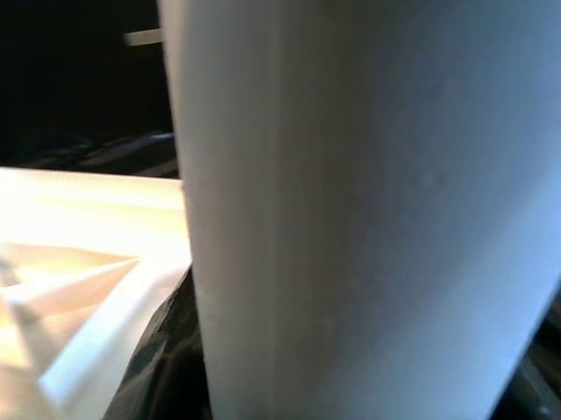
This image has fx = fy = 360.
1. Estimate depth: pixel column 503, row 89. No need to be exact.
Approximately 5cm
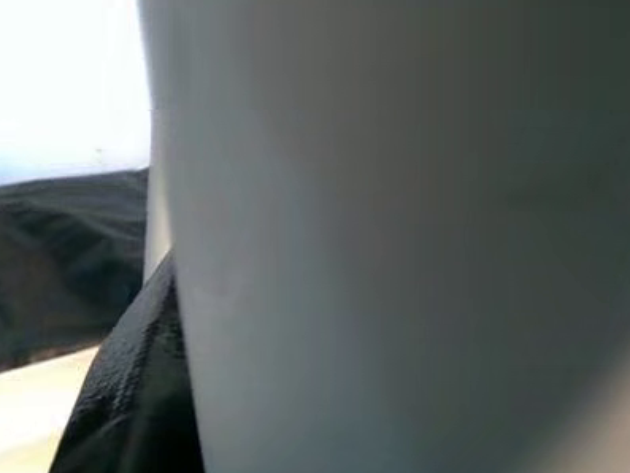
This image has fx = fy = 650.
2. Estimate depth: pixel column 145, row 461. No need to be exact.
Approximately 6cm
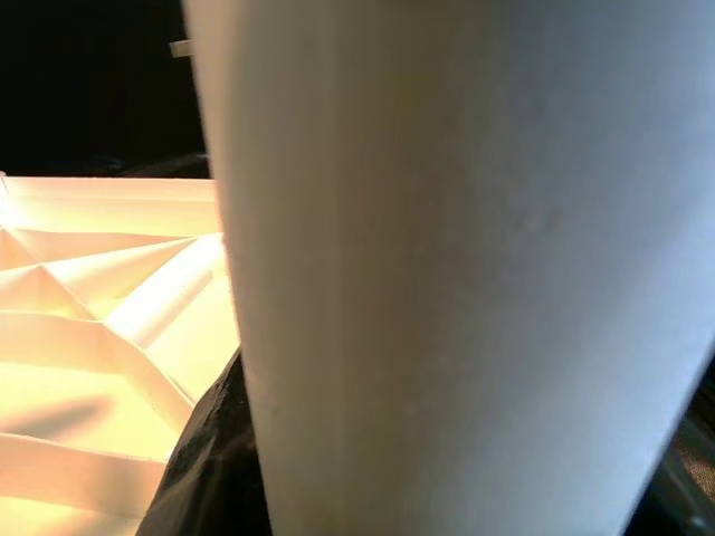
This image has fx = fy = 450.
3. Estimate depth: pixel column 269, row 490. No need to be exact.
Approximately 6cm
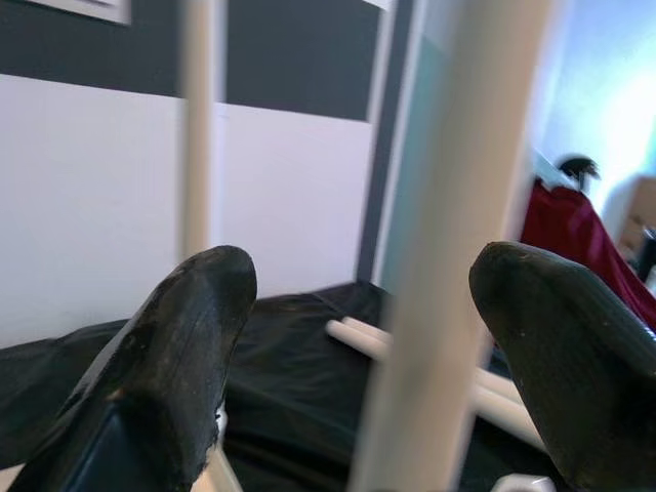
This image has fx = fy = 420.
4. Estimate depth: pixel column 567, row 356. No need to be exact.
Approximately 7cm
